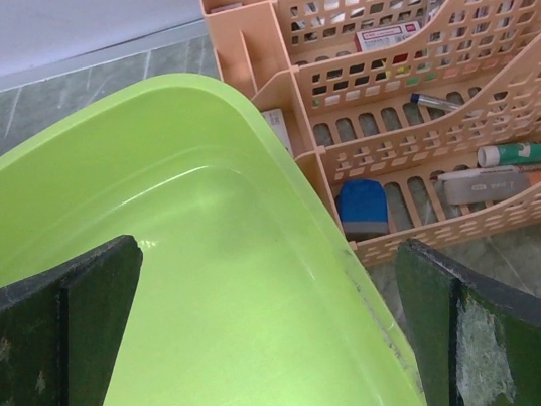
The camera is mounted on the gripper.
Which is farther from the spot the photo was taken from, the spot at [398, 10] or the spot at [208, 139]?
the spot at [398, 10]

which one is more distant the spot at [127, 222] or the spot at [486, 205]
the spot at [486, 205]

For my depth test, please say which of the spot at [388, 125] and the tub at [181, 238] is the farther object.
the spot at [388, 125]

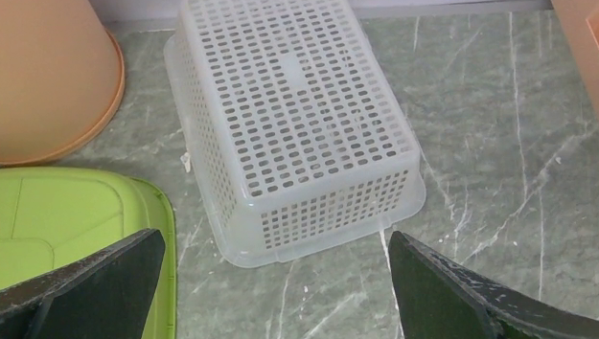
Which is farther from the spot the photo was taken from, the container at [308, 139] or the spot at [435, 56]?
the spot at [435, 56]

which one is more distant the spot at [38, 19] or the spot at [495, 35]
the spot at [495, 35]

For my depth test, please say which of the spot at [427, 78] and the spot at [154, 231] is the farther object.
the spot at [427, 78]

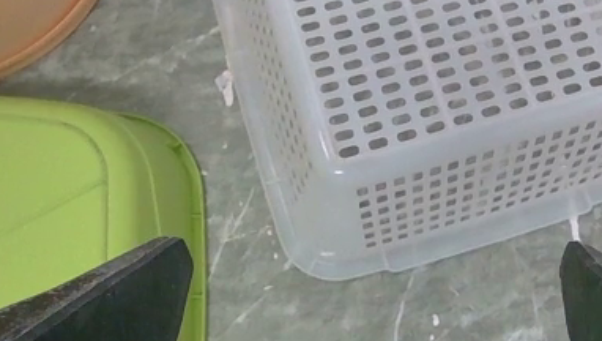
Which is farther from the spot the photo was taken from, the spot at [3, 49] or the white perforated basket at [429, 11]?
the spot at [3, 49]

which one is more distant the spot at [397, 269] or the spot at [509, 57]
the spot at [397, 269]

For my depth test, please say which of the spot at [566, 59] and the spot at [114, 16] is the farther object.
the spot at [114, 16]

